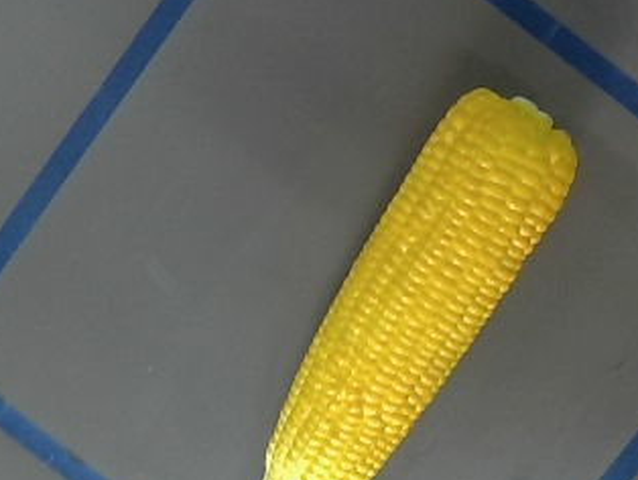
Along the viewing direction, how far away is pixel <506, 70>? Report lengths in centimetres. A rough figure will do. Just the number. 35
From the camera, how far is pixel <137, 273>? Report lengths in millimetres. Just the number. 372
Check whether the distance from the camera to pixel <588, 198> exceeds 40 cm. no
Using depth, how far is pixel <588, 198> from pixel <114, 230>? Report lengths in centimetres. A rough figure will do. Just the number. 18
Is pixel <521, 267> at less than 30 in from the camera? yes
